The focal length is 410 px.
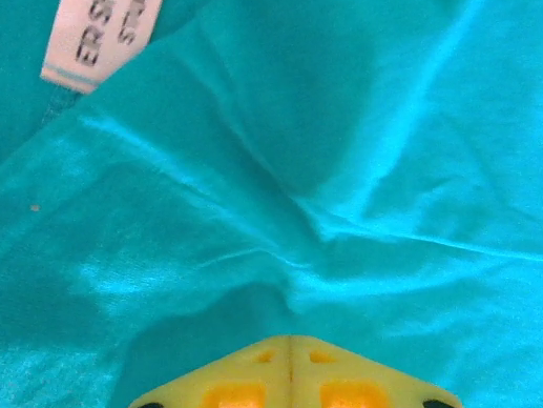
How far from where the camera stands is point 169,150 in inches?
3.55

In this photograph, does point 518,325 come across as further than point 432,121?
Yes

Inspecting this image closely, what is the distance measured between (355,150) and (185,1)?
48 millimetres

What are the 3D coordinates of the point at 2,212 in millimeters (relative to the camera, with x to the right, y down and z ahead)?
(-57, 2, 89)

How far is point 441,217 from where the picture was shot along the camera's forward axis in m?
0.104

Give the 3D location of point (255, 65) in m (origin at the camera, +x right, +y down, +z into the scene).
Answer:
(-0.003, -0.031, 0.092)

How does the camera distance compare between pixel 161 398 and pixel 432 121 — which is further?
pixel 432 121

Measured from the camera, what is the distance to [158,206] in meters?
0.095

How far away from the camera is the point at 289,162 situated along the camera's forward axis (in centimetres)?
9.7

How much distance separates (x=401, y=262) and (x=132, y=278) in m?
0.067

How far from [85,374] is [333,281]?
0.065 metres

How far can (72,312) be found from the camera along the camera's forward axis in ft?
0.319

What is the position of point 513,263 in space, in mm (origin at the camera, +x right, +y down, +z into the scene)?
(71, 17, 117)

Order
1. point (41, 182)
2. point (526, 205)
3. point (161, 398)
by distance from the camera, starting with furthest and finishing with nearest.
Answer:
point (526, 205)
point (41, 182)
point (161, 398)

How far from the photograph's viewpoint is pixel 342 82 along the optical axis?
0.304 ft

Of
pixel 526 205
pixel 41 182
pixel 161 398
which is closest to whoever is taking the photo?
pixel 161 398

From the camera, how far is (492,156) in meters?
0.105

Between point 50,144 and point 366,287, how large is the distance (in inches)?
3.19

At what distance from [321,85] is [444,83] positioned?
0.031 metres

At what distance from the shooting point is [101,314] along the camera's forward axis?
0.098 meters

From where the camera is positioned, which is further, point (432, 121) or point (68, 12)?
point (432, 121)

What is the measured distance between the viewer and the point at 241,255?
0.328 ft

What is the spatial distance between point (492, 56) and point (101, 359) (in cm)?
12.1
